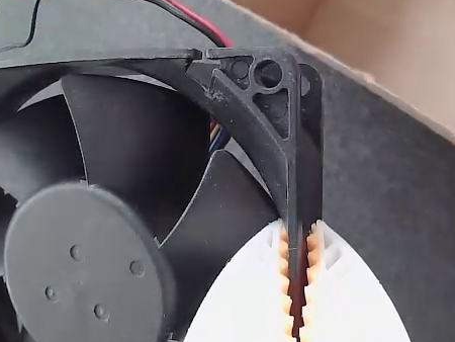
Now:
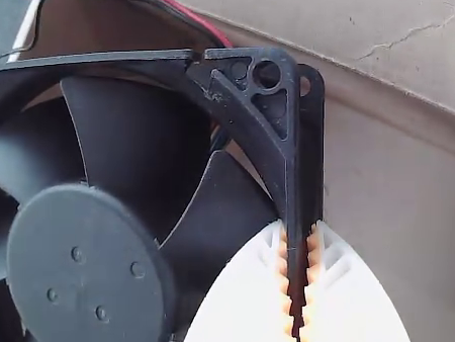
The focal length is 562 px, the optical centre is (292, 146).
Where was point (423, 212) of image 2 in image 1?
out of view
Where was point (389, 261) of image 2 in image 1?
out of view
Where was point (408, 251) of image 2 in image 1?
out of view
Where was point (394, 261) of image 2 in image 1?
out of view
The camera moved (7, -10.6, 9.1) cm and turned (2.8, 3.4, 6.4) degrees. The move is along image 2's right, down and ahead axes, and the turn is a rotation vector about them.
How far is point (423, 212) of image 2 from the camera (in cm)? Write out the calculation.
In image 1: out of view, so can't triangulate
Estimated depth ≈ 20.2 cm
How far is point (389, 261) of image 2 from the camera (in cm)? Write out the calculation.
In image 1: out of view, so can't triangulate
Estimated depth ≈ 20.5 cm
